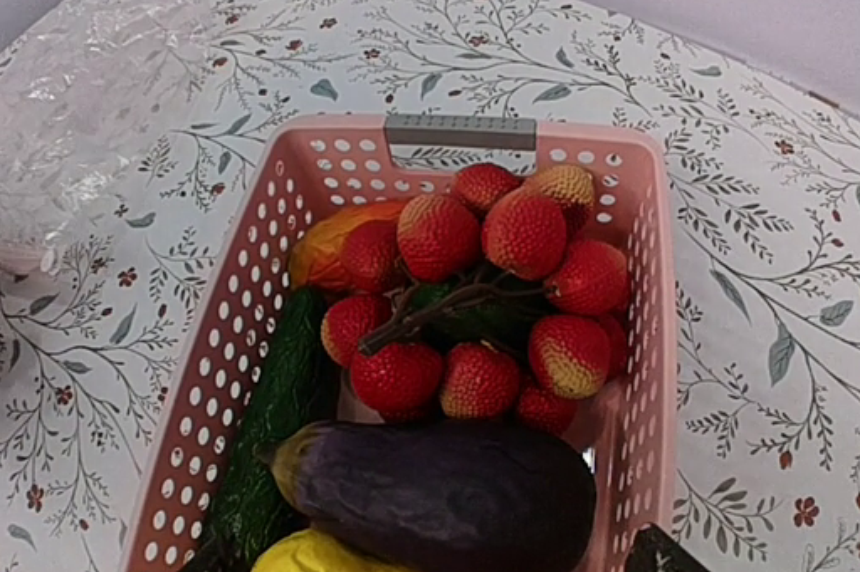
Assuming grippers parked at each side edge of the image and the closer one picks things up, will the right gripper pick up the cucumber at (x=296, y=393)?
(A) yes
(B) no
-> B
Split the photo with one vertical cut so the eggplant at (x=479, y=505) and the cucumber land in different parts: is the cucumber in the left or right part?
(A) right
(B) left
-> B
